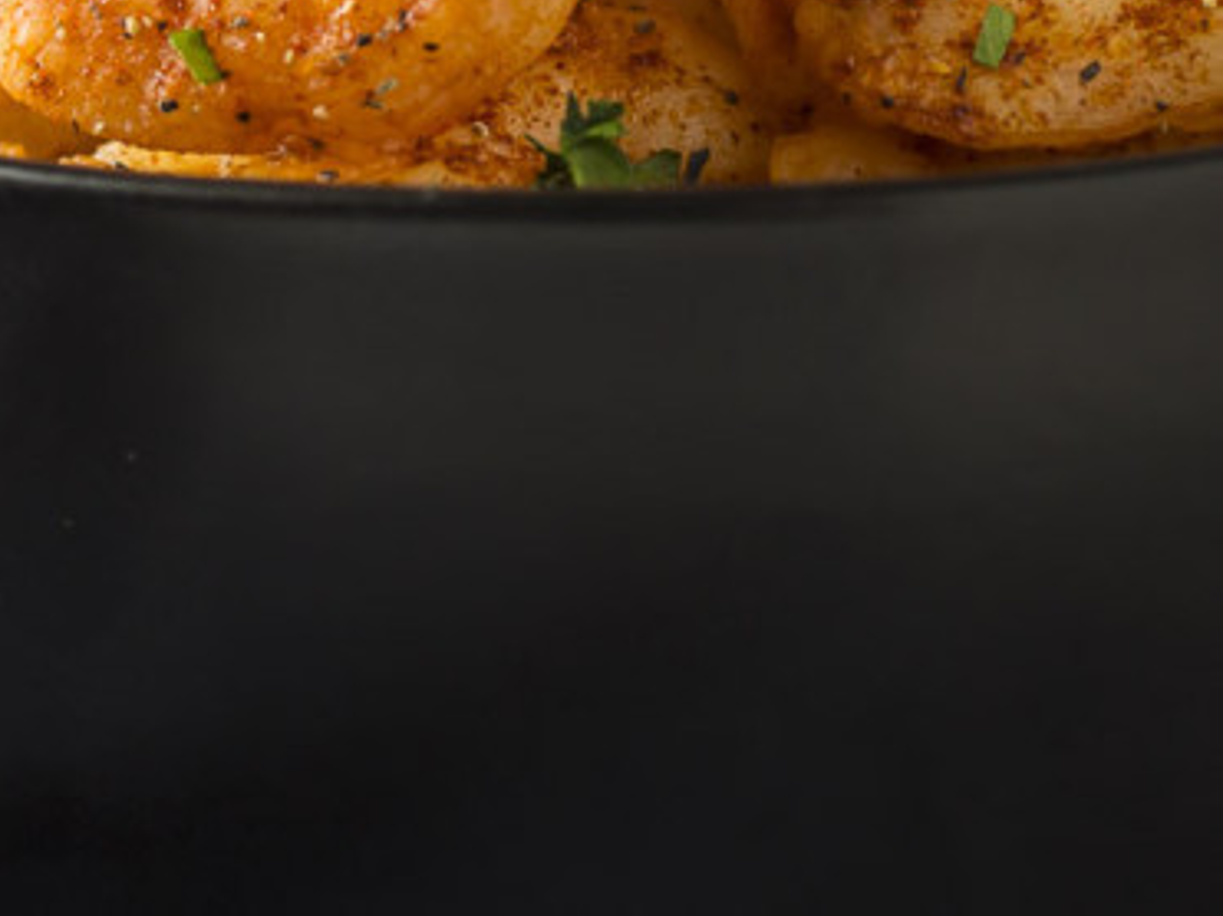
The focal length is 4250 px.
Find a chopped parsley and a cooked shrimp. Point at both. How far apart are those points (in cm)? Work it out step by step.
Chopped parsley: at (598, 153), depth ≈ 28.0 cm
Cooked shrimp: at (538, 103), depth ≈ 28.4 cm
Difference across the image ≈ 0.5 cm
Depth difference = 28.4 − 28.0 = 0.4 cm
Straight-line distance = √(difference across the image² + depth difference²) = √(0.5² + 0.4²) = 0.6 cm
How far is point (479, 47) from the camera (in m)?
0.27
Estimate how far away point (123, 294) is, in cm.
26.4
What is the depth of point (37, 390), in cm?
26.8
